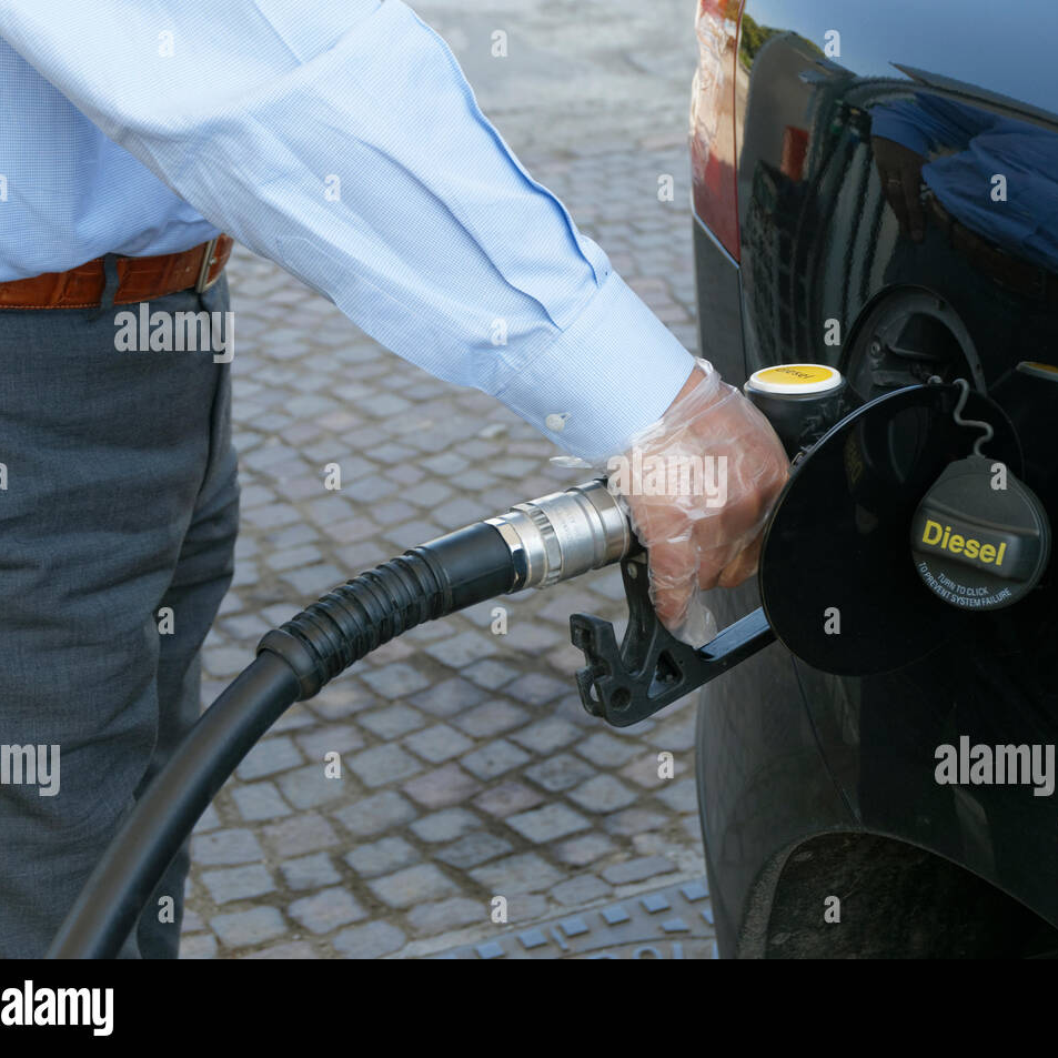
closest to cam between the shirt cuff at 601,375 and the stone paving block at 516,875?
shirt cuff
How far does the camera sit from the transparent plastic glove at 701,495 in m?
1.40
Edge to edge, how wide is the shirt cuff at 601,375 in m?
0.07
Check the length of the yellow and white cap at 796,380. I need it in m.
0.06
